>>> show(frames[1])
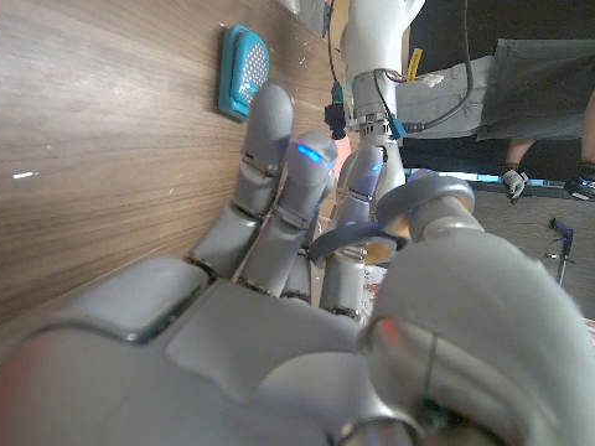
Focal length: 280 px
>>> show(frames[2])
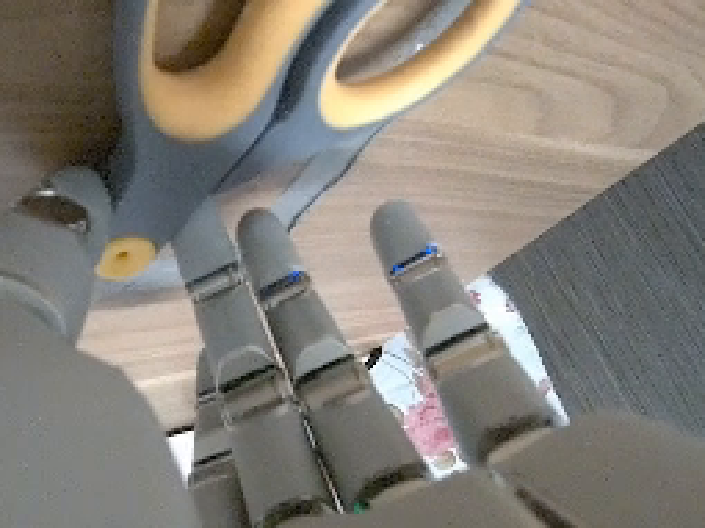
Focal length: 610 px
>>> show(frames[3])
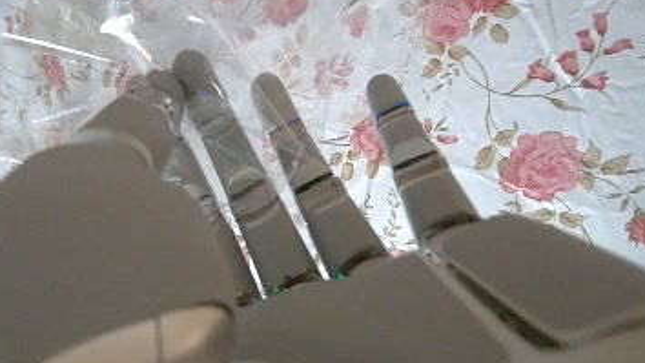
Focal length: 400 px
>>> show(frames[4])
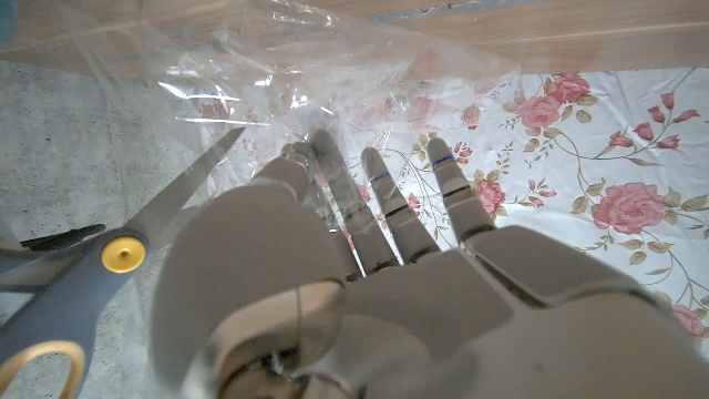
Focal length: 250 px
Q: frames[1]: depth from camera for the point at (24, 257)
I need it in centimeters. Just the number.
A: 20
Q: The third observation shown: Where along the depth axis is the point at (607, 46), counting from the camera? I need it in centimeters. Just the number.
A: 52
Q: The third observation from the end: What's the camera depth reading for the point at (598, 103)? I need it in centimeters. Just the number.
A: 26
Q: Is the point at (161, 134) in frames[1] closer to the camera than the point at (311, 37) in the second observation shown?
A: Nope.
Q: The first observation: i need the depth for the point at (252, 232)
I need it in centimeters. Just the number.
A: 10
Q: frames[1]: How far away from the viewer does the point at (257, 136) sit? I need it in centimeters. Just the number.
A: 9
